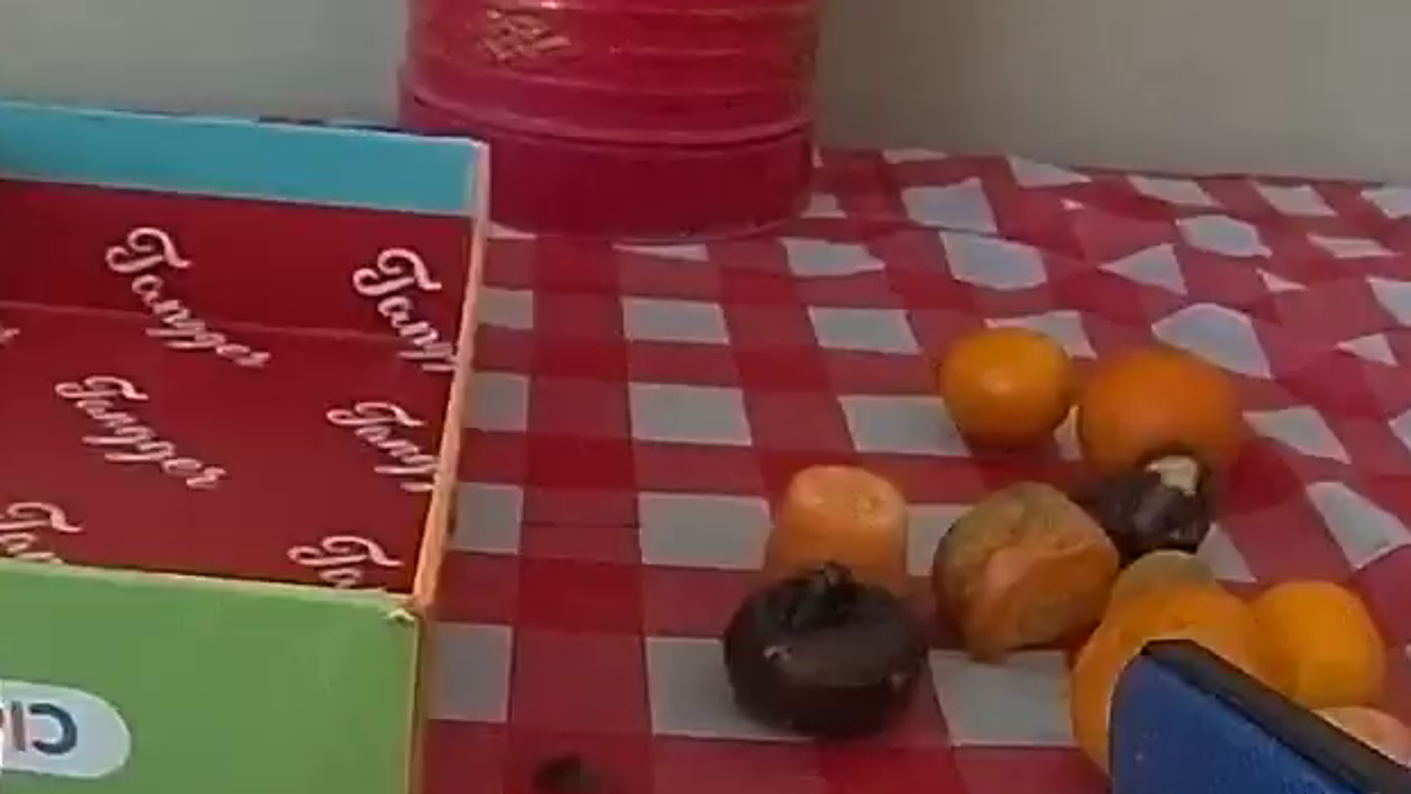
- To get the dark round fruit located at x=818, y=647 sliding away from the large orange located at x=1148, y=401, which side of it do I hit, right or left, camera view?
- right
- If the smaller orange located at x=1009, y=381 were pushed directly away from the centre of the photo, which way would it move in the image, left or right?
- right
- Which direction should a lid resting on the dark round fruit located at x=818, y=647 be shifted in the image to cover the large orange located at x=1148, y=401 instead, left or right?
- right
